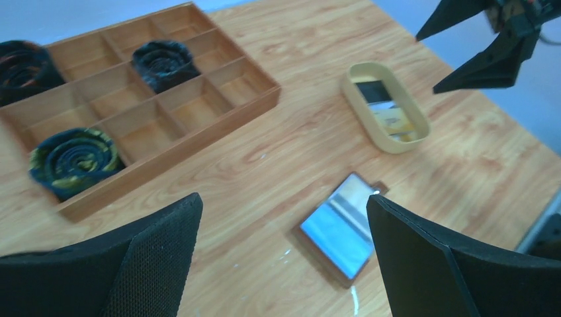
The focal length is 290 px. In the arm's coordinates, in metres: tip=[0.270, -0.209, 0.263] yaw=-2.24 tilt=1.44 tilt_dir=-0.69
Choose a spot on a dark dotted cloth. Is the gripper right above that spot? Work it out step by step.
Dark dotted cloth: at (162, 59)
Where the gripper would land: (253, 281)
Offset right in the image ~ -0.176 m
Offset up in the image ~ 0.314 m
Image right, in the arm's axes = (cos(yaw), sin(yaw)) = (cos(-2.24), sin(-2.24)) = (-0.620, -0.784)
Image up, in the arm's axes = (-sin(yaw), cos(yaw)) = (0.784, -0.620)
Move = offset right * image right + offset up * image up = -0.176 * (-0.620, -0.784) + 0.314 * (0.784, -0.620) = (0.355, -0.057) m
New position = tip + move = (0.270, -0.209) + (0.355, -0.057) = (0.625, -0.266) m
Distance to move = sqrt(0.355**2 + (-0.057)**2) = 0.360 m
Lined up (within 0.02 m)? 0.360 >= 0.02, so no
